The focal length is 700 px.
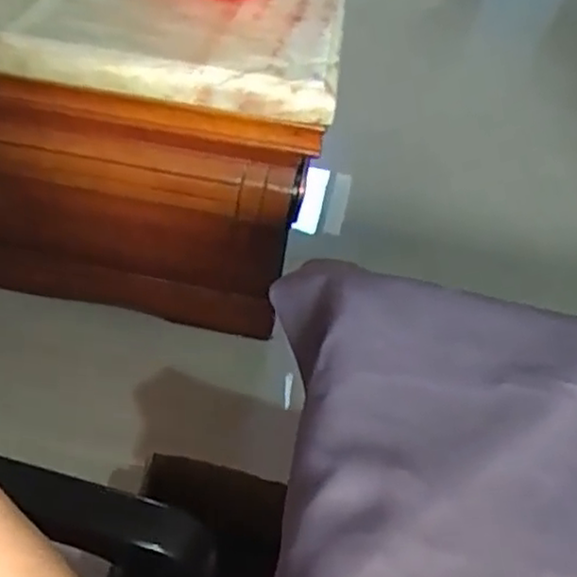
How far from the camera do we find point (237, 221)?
1.015 meters

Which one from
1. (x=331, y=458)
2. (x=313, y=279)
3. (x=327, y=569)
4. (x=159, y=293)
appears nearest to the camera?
(x=327, y=569)

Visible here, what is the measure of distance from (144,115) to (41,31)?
0.178 metres

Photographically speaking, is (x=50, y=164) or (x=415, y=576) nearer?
(x=415, y=576)

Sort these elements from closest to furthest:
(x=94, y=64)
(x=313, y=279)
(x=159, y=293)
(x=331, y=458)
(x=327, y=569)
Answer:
(x=327, y=569), (x=331, y=458), (x=313, y=279), (x=94, y=64), (x=159, y=293)

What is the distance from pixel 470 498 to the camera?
42.9 centimetres

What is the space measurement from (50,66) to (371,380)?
0.629 m

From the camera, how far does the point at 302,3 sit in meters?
0.993

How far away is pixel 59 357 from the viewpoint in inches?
48.94

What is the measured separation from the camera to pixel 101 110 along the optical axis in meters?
0.897

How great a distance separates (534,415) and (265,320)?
750 mm

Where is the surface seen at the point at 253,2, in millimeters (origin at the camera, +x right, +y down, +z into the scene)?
(-52, -419, 998)

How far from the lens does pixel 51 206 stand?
3.443ft

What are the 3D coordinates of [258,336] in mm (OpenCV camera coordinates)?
(-56, 82, 1231)

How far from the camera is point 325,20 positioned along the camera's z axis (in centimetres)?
102.4

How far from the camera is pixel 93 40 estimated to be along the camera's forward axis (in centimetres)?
87.6

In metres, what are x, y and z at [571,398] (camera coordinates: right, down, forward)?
(0.186, 0.072, 0.502)

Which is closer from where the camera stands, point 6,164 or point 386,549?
point 386,549

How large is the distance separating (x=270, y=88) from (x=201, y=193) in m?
0.196

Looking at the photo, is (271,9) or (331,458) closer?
(331,458)

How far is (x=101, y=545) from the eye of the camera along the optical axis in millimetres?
408

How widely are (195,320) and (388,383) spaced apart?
2.510 ft

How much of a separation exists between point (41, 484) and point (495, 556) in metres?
0.260
